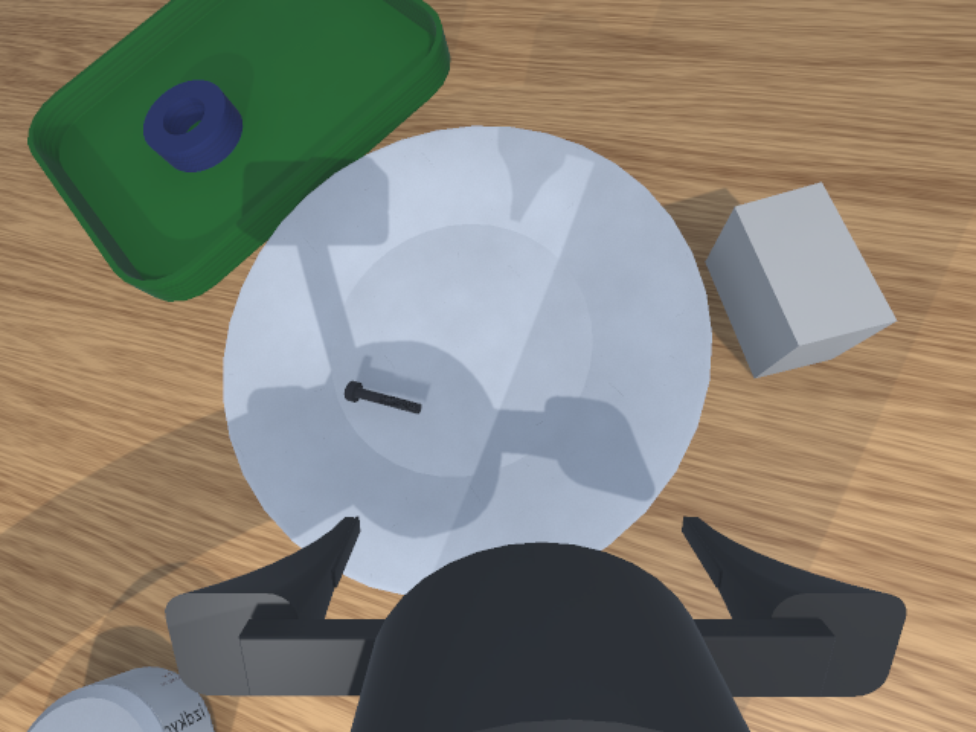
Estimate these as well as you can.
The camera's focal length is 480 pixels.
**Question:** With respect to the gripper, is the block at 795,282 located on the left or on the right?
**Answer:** Should be right.

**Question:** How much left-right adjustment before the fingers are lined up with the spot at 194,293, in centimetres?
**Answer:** That's 20.1 cm to the left.

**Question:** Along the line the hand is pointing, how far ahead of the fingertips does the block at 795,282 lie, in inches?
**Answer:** I'd say 2.5 in.

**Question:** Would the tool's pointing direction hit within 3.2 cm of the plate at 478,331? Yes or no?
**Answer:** no

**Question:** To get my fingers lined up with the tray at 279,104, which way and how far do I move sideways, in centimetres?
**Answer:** 16.2 cm to the left to line up with the tray at 279,104.

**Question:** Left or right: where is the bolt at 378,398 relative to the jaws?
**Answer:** Left!

